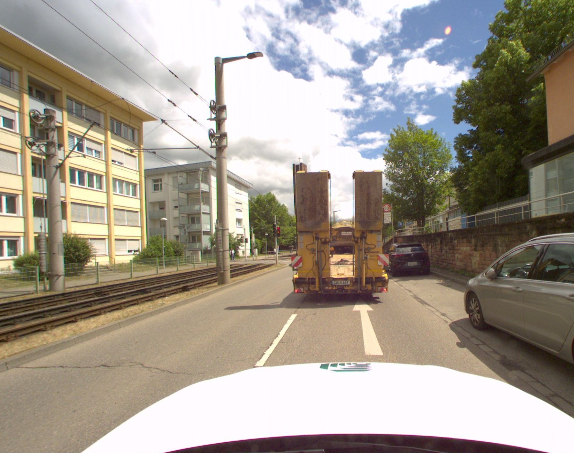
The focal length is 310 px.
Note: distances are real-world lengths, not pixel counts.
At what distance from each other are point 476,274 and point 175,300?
8015 millimetres

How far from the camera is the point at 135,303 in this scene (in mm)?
10714

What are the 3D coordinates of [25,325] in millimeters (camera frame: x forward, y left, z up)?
(8477, 6009, -2340)

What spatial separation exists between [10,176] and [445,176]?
28.8 metres

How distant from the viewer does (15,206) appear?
2355cm

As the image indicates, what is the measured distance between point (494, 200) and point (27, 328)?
18097 millimetres

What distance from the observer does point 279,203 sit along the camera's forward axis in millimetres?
67859

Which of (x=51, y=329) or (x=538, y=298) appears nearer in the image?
(x=538, y=298)

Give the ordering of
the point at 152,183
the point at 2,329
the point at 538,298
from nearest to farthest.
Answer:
the point at 538,298 → the point at 2,329 → the point at 152,183

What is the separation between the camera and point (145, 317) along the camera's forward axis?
7.40 m

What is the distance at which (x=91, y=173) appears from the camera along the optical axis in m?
28.7

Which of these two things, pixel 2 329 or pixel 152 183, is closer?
pixel 2 329

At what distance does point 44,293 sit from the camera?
14890mm

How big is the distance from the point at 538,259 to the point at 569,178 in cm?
917

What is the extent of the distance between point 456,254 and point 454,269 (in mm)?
717

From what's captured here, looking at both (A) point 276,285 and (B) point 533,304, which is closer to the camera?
(B) point 533,304

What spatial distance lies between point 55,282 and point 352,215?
538 inches

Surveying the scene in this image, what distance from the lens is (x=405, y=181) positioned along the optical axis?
23572 millimetres

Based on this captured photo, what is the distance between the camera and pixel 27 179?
77.4 ft

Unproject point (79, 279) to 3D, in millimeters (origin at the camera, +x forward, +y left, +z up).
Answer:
(20281, 11606, -3062)

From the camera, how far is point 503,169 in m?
13.0

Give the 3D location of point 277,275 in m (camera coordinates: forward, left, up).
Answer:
(16.40, 0.33, -2.54)

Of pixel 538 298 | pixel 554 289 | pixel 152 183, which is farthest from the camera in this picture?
pixel 152 183
